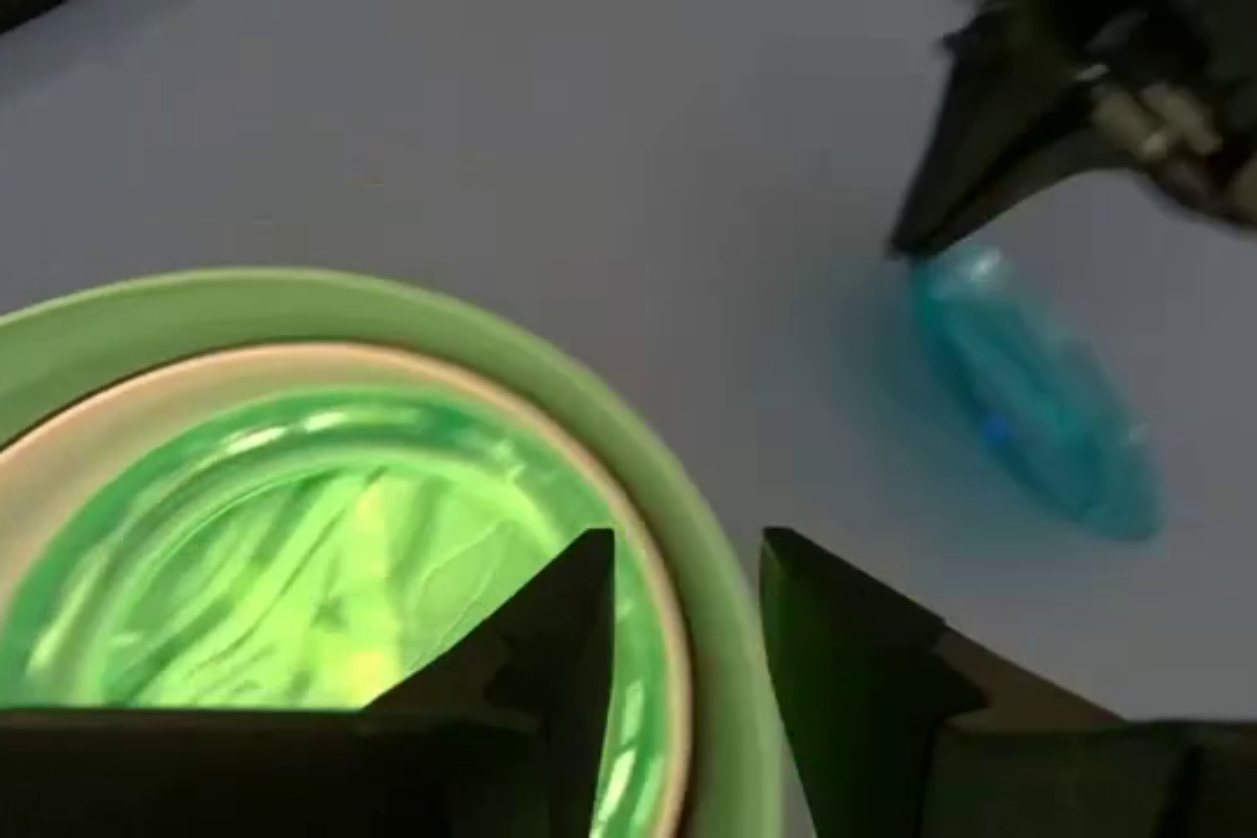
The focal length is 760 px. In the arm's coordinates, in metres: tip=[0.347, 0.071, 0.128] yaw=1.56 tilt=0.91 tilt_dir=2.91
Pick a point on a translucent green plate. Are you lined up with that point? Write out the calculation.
Translucent green plate: at (329, 583)
Spot straight below the gripper: (523, 716)
Offset right in the picture ≈ -0.059 m
Offset up in the picture ≈ 0.027 m
Picture right, in the arm's axes = (cos(yaw), sin(yaw)) = (cos(1.56), sin(1.56)) = (0.011, 1.000)
Picture up, in the arm's axes = (-sin(yaw), cos(yaw)) = (-1.000, 0.011)
Move = offset right · picture right + offset up · picture up = -0.059 · (0.011, 1.000) + 0.027 · (-1.000, 0.011) = (-0.028, -0.059) m
Target = tip + move = (0.347, 0.071) + (-0.028, -0.059) = (0.319, 0.012) m
Length of the move = √((-0.028)² + (-0.059)²) = 0.065 m
Lined up (within 0.02 m)? 0.065 ≥ 0.02, so no
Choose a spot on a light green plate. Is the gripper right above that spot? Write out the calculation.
Light green plate: at (655, 501)
Spot straight below the gripper: (523, 716)
Offset right in the picture ≈ 0.032 m
Offset up in the picture ≈ 0.058 m
Picture right, in the arm's axes = (cos(yaw), sin(yaw)) = (cos(1.56), sin(1.56)) = (0.011, 1.000)
Picture up, in the arm's axes = (-sin(yaw), cos(yaw)) = (-1.000, 0.011)
Move = offset right · picture right + offset up · picture up = 0.032 · (0.011, 1.000) + 0.058 · (-1.000, 0.011) = (-0.058, 0.033) m
Target = tip + move = (0.347, 0.071) + (-0.058, 0.033) = (0.289, 0.104) m
Length of the move = √((-0.058)² + 0.033²) = 0.067 m
Lined up (within 0.02 m)? 0.067 ≥ 0.02, so no
